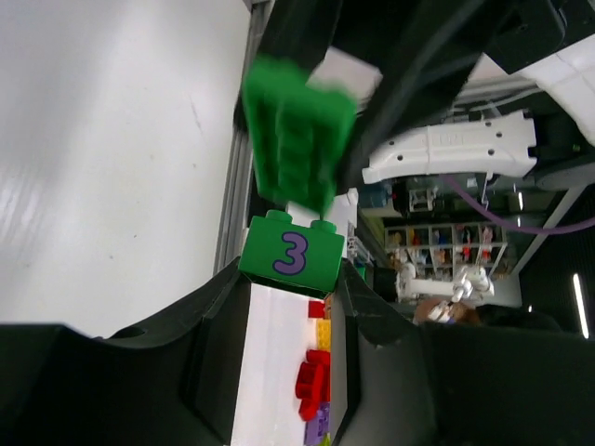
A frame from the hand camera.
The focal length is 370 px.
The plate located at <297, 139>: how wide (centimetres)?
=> roughly 3.2 cm
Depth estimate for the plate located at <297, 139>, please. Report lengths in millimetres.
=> 111 mm from the camera.
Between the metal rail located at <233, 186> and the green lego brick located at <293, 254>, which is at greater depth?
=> The metal rail.
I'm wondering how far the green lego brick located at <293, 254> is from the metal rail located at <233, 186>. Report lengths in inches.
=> Around 13.9 in.
